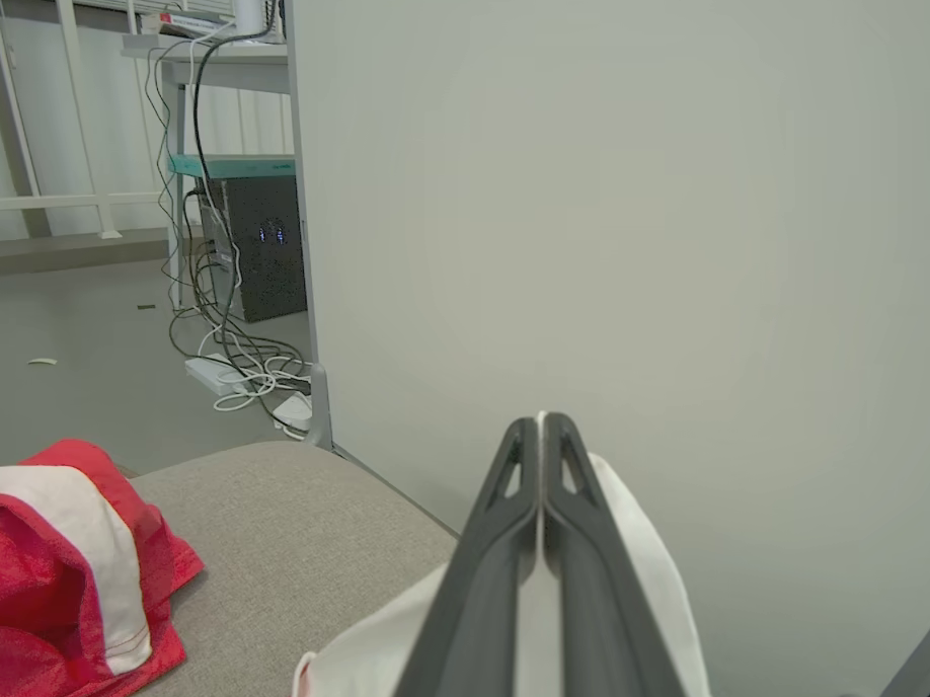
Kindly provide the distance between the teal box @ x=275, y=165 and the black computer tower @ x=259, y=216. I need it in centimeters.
approx. 16.4 centimetres

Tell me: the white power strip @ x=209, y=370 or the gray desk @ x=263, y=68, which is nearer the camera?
the gray desk

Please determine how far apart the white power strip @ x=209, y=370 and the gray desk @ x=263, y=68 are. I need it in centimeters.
approx. 77.1 centimetres

